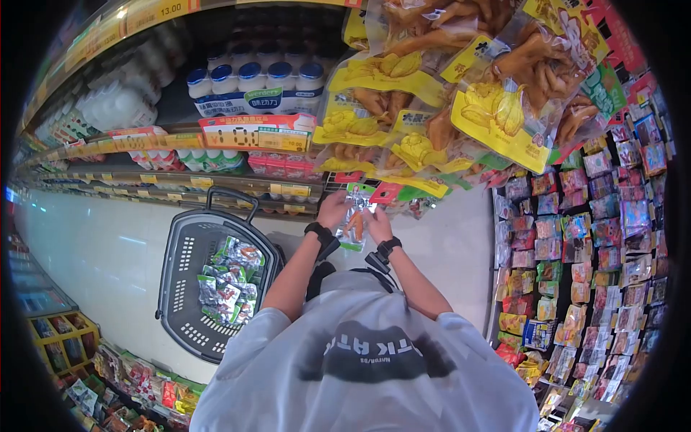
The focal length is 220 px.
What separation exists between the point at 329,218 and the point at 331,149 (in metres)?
0.197

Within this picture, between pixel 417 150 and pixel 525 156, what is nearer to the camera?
pixel 525 156

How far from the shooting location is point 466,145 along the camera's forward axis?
28.3cm

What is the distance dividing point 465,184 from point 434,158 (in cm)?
24.4

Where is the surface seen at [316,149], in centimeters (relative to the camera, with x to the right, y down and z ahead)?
(-4.5, -10.3, 35.3)

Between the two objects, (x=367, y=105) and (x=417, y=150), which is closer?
(x=367, y=105)

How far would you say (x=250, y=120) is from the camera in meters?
0.296

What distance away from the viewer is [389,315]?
1.151 feet

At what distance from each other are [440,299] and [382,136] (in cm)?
33.4

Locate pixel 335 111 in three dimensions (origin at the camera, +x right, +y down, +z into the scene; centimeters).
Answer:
(-1.0, -11.9, 24.2)

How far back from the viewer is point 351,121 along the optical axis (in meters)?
0.259

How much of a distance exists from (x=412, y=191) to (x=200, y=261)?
816 mm

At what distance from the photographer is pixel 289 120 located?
0.310 m

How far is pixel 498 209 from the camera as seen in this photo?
4.990ft

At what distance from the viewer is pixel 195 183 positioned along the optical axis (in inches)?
22.76

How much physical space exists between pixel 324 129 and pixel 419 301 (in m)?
0.359

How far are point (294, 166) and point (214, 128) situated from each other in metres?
0.255

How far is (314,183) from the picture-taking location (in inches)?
24.83

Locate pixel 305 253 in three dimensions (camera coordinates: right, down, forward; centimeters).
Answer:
(-7.8, 8.3, 43.5)

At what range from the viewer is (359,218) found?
599 millimetres
